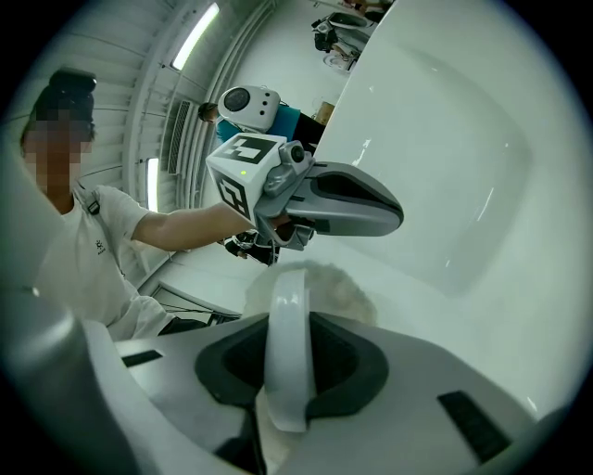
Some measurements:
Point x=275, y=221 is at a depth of 16.7 cm.
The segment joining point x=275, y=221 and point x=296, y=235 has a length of 4.6 cm.
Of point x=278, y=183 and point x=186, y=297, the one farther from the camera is point x=186, y=297.
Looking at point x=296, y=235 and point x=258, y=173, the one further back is point x=296, y=235.
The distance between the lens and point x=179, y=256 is 259.1 cm.
